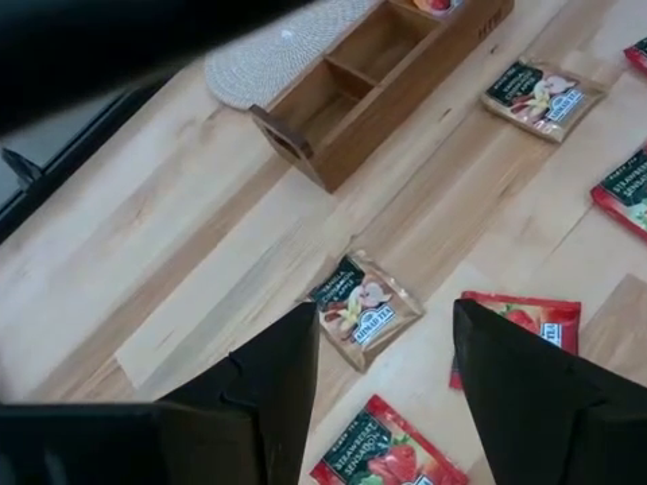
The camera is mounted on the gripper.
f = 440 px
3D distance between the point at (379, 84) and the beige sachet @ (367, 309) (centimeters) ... 17.5
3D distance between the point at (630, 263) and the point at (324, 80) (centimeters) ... 27.7
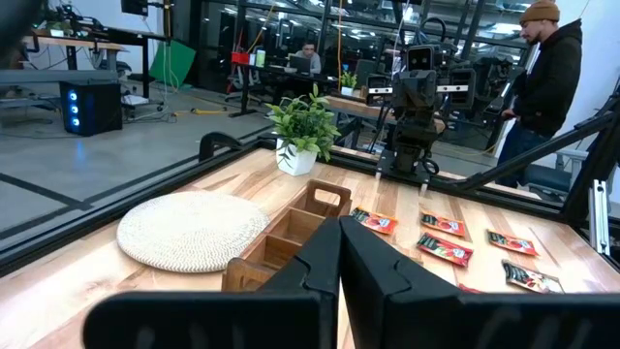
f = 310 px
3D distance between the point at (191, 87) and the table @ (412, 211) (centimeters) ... 468.1
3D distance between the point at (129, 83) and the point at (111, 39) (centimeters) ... 90.9
